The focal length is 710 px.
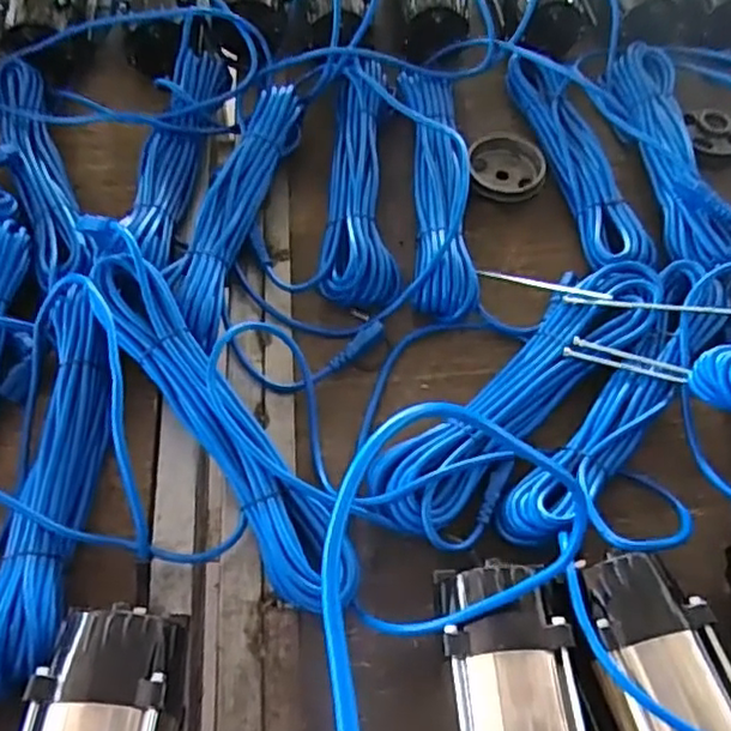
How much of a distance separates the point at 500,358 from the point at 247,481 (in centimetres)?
27.5

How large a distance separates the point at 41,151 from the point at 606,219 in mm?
612

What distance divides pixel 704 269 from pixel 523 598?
399mm

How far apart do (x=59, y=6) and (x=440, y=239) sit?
553 mm

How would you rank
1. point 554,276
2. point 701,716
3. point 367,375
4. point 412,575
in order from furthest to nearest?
point 554,276 → point 367,375 → point 412,575 → point 701,716

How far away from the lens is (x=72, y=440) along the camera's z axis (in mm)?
593

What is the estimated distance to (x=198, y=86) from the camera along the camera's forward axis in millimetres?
824

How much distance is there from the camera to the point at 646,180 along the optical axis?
2.656 feet

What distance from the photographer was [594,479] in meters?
0.583

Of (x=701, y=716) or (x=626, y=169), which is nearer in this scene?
(x=701, y=716)

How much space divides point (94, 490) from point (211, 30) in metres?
0.629

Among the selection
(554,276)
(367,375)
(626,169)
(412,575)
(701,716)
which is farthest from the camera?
(626,169)

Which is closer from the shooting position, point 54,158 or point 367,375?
point 367,375

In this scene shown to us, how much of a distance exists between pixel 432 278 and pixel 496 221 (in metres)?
0.167

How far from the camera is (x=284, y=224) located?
0.780 meters

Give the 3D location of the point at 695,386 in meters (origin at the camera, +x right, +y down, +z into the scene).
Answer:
(0.274, 0.017, 0.593)

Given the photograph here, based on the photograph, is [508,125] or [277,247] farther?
[508,125]

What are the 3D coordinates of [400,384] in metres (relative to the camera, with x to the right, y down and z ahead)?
(0.034, 0.018, 0.686)

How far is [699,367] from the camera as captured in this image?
0.587 m

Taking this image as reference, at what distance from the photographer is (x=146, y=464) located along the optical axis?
621 mm

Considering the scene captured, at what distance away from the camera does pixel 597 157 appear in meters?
0.784

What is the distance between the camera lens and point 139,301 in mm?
612

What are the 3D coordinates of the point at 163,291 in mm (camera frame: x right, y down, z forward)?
(-172, -63, 609)
